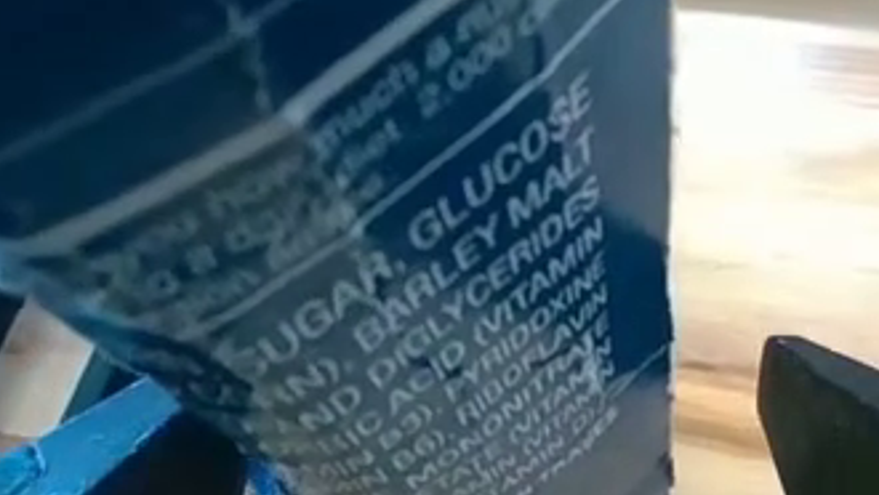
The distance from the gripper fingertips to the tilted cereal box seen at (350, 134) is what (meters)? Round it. Roughly 0.06m.
